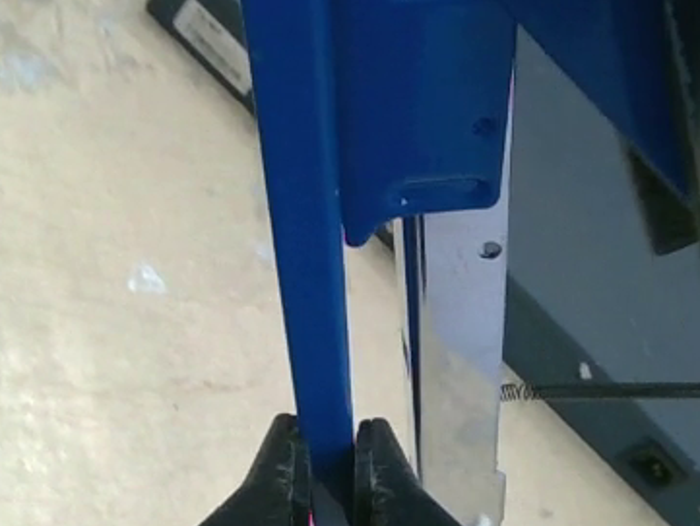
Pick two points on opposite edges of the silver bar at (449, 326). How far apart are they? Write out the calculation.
Real size ≈ 1.4 cm
Opposite edges: (406, 326), (503, 327)
Size in pixels = √((503 − 406)² + (327 − 326)²) = 97 px
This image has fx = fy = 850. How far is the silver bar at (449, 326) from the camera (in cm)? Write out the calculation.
Distance from the camera = focal length × real size / size in pixels = 850 × 1.4 / 97 = 12.3 cm
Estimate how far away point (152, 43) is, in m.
0.42
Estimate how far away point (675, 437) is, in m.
0.46
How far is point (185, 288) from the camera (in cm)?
36.0
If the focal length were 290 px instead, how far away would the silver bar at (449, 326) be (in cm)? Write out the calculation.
Distance from the camera = focal length × real size / size in pixels = 290 × 1.4 / 97 = 4.2 cm
